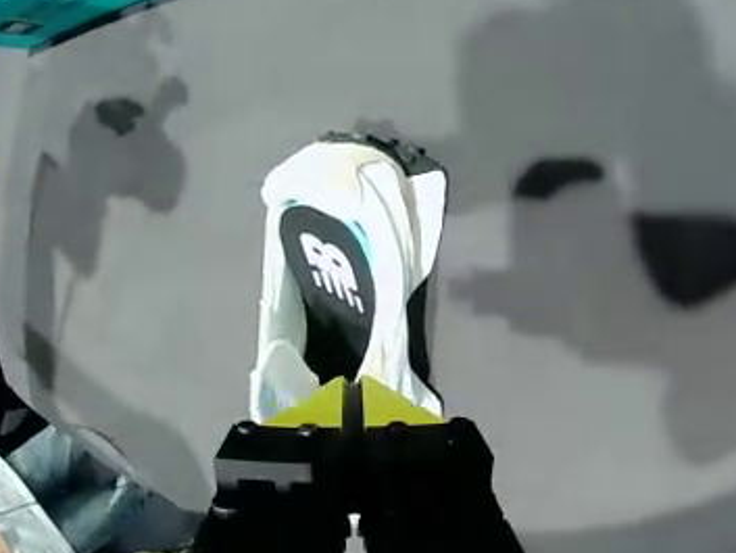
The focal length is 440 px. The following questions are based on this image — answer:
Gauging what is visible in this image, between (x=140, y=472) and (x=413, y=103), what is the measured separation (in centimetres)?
57.7

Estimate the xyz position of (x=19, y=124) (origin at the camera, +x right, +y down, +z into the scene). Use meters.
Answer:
(-0.517, -0.207, 0.476)

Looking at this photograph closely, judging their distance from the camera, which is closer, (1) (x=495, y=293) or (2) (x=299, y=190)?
(2) (x=299, y=190)

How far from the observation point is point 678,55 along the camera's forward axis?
0.207 m

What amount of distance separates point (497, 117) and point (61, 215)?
515 millimetres

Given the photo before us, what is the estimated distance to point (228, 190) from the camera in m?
0.353

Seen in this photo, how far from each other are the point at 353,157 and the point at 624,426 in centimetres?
27.2

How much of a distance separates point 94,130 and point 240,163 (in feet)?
0.725

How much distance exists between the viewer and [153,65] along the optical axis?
356 mm

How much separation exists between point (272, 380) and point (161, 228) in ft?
0.812

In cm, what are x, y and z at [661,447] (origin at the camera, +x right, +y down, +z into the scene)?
(22.6, 14.0, 27.0)

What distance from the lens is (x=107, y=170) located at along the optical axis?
0.409 metres

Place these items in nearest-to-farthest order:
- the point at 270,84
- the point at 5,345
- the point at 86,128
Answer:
the point at 270,84 < the point at 86,128 < the point at 5,345

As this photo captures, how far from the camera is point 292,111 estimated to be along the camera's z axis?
0.315 meters

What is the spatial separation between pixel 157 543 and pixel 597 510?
1.863 meters

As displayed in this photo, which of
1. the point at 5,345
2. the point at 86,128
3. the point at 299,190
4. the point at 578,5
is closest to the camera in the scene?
the point at 299,190

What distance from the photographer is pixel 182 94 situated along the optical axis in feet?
1.146

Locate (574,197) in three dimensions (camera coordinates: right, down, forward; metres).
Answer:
(0.133, -0.048, 0.259)

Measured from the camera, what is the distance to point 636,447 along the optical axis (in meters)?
0.277

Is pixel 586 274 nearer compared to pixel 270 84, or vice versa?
pixel 586 274

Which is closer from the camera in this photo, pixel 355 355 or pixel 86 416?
pixel 355 355

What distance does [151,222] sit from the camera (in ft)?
1.299

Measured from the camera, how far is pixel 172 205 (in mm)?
381
